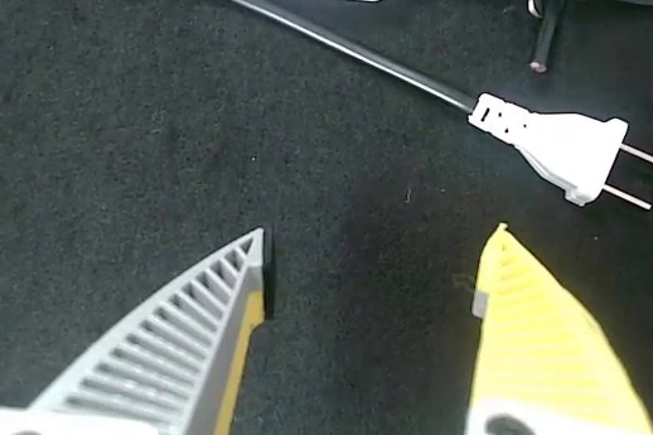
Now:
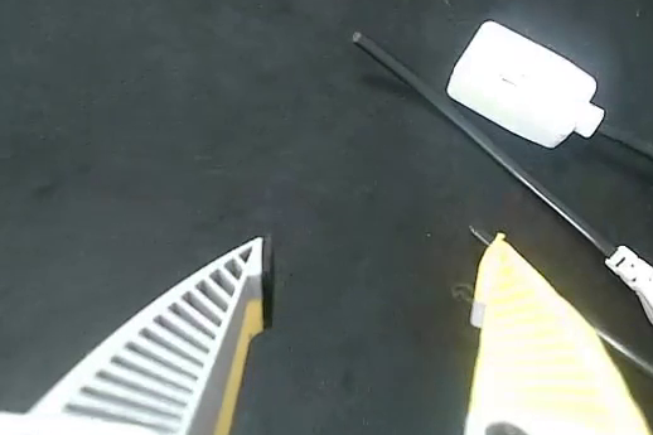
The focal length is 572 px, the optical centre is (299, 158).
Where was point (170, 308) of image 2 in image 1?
on the gripper
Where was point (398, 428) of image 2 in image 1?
[283, 405]
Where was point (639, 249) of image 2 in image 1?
[505, 91]
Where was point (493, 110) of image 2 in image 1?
out of view
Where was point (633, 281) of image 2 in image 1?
[506, 133]
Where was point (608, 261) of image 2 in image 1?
[471, 118]
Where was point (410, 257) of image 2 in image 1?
[241, 195]
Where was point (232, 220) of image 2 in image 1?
[3, 225]
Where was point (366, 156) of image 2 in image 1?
[151, 87]
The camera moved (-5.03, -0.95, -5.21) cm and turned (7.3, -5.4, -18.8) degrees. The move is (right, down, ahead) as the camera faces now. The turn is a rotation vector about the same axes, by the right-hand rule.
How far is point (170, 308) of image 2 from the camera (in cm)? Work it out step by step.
Match in image 1: it moves with the camera, so can't triangulate
Estimated depth ~ 10.2 cm
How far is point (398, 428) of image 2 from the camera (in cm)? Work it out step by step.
Match in image 1: (283, 405)
Lens distortion: small
With the camera's turn undone = (283, 405) rotated by (-7.3, 5.4, 18.8) degrees = (241, 483)
Disparity in x = 241 - 398 = -157 px
Pixels from centre = 241 - 299 = -58 px
Depth = (focal length * move right - pixels from centre * move ahead) / disparity = (572 * (-5.03) - (-58) * (-5.21)) / (-157) = (-2877.16 - 302.18) / (-157) = -3179.34 / (-157) = 20.3 cm
